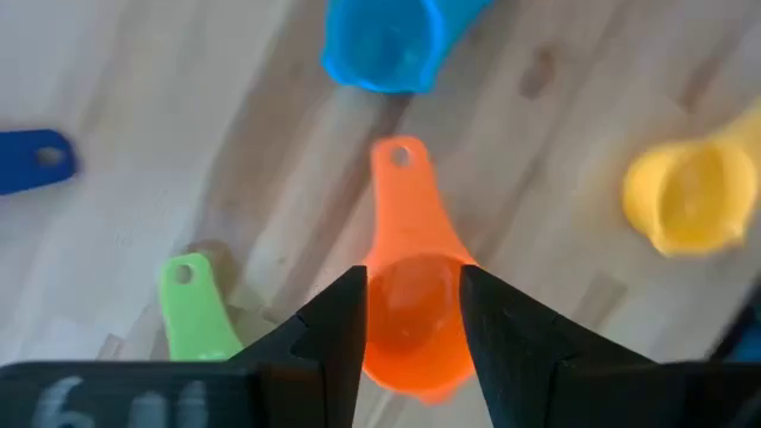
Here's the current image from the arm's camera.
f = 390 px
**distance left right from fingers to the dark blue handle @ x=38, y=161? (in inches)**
Close to 8 in left.

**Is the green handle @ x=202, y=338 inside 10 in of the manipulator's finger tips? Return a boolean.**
True

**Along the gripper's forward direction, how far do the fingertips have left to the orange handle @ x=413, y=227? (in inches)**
3 in forward.

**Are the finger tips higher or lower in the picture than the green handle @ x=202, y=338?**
The finger tips are higher in the picture.

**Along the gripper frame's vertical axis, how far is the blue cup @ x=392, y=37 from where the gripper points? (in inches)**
The up/down move of the end effector in its own frame that lines it up with the blue cup @ x=392, y=37 is 3 in up.

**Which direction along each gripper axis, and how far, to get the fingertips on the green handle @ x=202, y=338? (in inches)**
Go 4 in left, 3 in down and 3 in forward.

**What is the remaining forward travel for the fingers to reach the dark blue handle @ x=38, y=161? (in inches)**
The dark blue handle @ x=38, y=161: 4 in.

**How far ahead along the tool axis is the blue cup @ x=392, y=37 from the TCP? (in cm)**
15 cm in the pointing direction.

